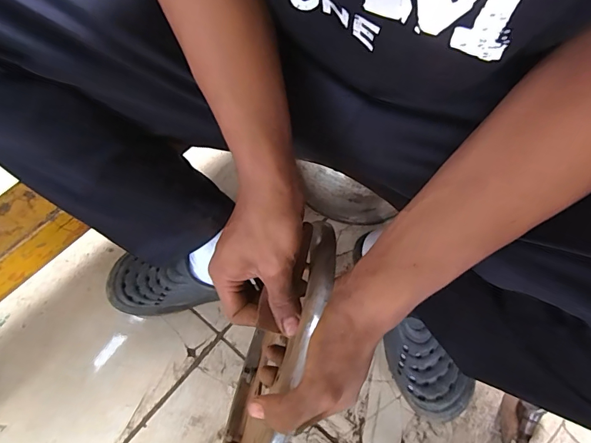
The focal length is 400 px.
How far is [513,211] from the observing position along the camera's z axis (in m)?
0.26

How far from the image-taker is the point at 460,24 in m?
0.25

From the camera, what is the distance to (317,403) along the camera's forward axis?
0.25 metres

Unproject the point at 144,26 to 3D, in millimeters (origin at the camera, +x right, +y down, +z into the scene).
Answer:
(-138, -177, 376)

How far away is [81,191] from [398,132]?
334mm

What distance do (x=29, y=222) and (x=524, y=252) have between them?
0.51 m

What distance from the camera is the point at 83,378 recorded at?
545 millimetres

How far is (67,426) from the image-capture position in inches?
20.44

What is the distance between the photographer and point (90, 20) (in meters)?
0.35

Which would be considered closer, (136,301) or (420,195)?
(420,195)

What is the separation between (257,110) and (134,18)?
0.515ft

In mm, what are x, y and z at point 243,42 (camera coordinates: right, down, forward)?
(-40, -134, 313)

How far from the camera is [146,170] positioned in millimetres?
424

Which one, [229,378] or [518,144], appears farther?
[229,378]

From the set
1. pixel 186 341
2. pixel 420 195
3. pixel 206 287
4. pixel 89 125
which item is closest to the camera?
pixel 420 195

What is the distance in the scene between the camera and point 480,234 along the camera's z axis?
264 millimetres

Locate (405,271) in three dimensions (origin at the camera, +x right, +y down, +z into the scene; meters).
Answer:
(0.074, 0.034, 0.270)

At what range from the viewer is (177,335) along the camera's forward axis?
57.5 centimetres

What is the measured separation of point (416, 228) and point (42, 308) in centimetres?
57.0

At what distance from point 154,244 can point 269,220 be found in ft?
0.79

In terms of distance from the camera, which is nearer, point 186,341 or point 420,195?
point 420,195

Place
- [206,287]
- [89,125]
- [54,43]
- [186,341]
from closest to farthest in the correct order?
1. [54,43]
2. [89,125]
3. [206,287]
4. [186,341]

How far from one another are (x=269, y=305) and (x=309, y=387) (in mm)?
91
